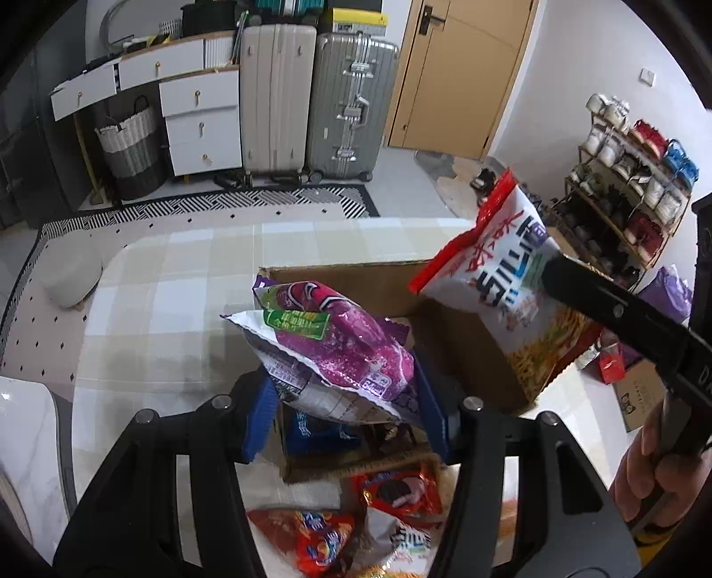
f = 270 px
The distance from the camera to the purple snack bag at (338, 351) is 100 millimeters.
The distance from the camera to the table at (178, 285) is 366 millimeters.
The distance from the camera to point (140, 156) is 1050 millimeters.
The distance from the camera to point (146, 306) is 332 millimeters.
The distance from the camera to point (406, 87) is 1725 millimeters.
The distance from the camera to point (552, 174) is 1757 millimeters.
